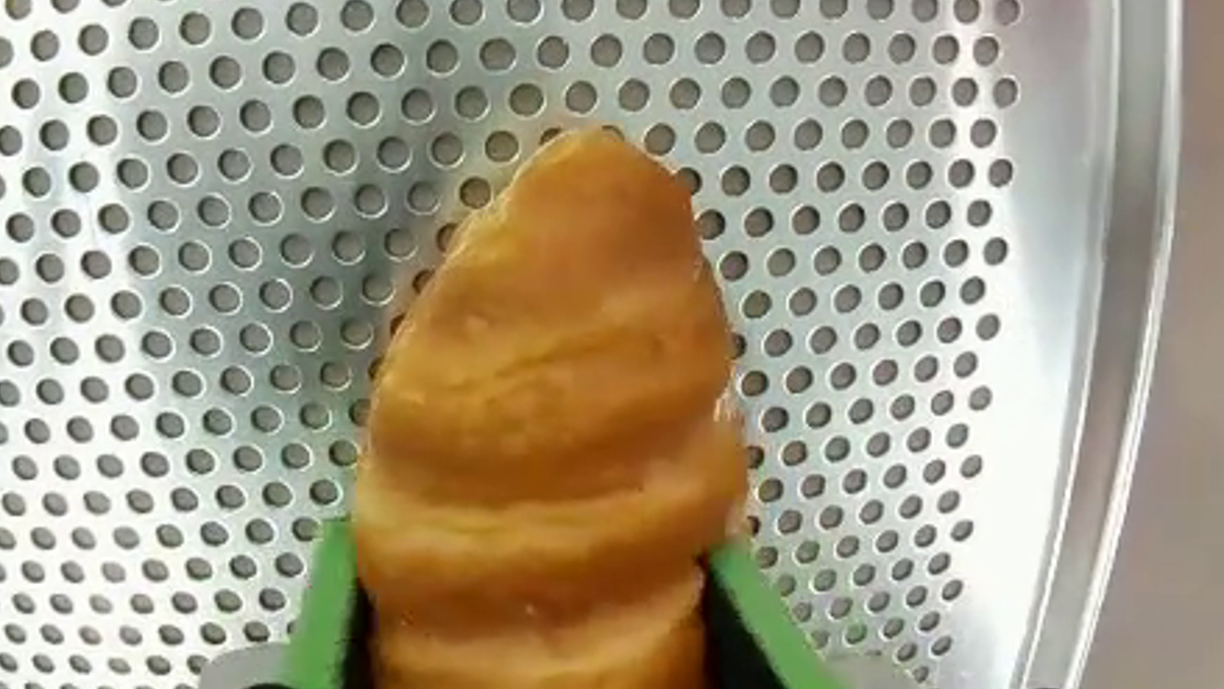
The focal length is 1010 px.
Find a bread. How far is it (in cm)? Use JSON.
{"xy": [550, 478], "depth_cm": 11.8}
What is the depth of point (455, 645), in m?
0.12
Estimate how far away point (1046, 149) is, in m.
0.16
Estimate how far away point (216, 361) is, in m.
0.16
